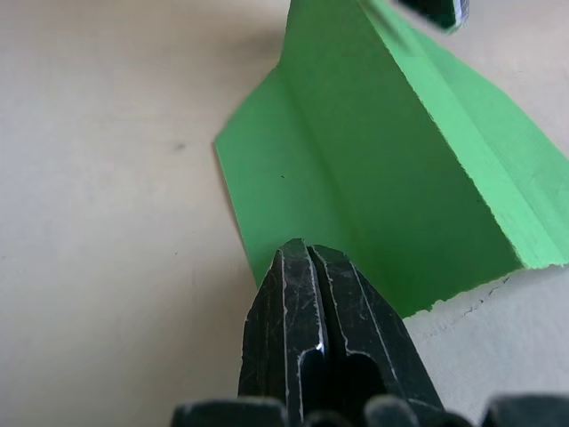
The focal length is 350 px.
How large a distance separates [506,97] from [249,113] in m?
0.116

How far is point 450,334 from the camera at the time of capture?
97 millimetres

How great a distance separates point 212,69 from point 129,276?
3.50 inches

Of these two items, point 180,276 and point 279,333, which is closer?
point 279,333

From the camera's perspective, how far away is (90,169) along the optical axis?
4.51 inches

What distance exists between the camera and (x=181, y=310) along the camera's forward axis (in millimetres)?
96

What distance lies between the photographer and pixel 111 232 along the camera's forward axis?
10.5 centimetres

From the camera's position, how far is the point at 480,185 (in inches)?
3.10

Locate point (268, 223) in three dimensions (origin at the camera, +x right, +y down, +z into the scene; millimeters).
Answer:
(-5, 4, 115)

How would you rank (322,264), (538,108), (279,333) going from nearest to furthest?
(279,333)
(322,264)
(538,108)

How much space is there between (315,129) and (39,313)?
98 millimetres

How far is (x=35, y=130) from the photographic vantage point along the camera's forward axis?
0.389ft

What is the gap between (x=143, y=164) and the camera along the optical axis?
0.118 m

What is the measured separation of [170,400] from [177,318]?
2.0cm

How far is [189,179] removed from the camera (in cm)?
11.8

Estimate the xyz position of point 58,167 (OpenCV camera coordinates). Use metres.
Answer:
(-0.074, -0.014, 0.113)

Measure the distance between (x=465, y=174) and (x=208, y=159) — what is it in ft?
0.266

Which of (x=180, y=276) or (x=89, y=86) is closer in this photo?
(x=180, y=276)

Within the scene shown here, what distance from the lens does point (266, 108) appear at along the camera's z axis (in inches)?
5.12

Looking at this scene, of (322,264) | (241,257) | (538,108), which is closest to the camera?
(322,264)

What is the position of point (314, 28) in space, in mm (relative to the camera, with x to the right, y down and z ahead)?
(10, -64, 121)

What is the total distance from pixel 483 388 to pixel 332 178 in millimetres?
73

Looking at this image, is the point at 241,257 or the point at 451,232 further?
the point at 241,257
